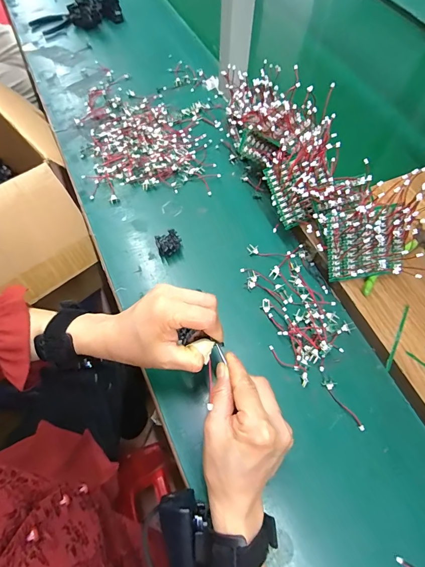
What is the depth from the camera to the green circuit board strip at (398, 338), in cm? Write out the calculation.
Edge pixels: (408, 305), (386, 371)
Physical size parallel to the image plane ≈ 7.8 cm
Size in the image = √((408 - 386)² + (371 - 305)²) = 70 px
Focal length ≈ 330 px
Distance from the camera = focal length × physical size / size in the image = 330 × 7.8 / 70 = 36.8 cm
